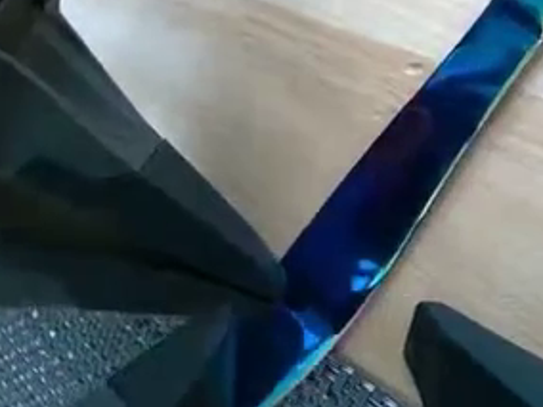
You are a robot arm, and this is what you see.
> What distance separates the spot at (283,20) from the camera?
Depth: 12.2 cm.
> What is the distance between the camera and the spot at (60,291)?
Roughly 10.5 cm.
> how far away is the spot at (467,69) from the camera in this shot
It's roughly 10.0 cm from the lens.
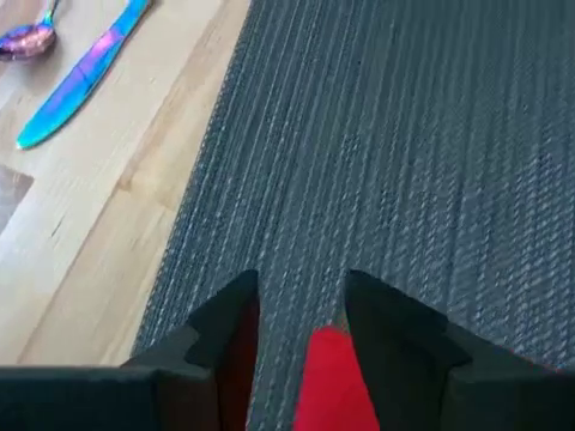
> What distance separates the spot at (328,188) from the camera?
Depth: 22.6 cm.
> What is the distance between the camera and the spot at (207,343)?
Roughly 6.4 cm.
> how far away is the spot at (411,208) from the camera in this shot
It's roughly 22.4 cm from the lens.
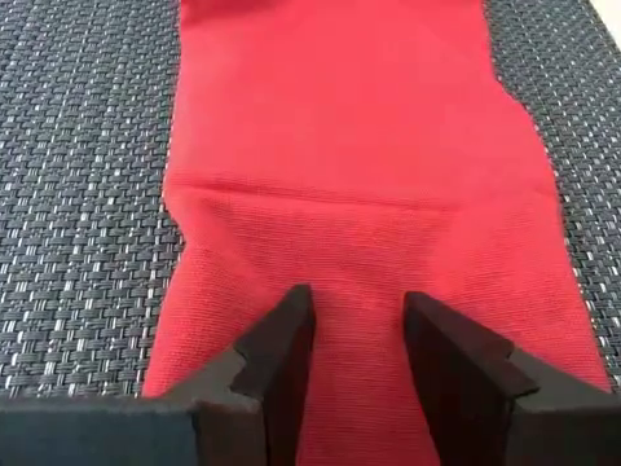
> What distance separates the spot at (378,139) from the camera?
Depth: 12.9 cm.
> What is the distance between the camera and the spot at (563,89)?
Roughly 15.8 cm.
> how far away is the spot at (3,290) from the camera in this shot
It's roughly 10.6 cm from the lens.
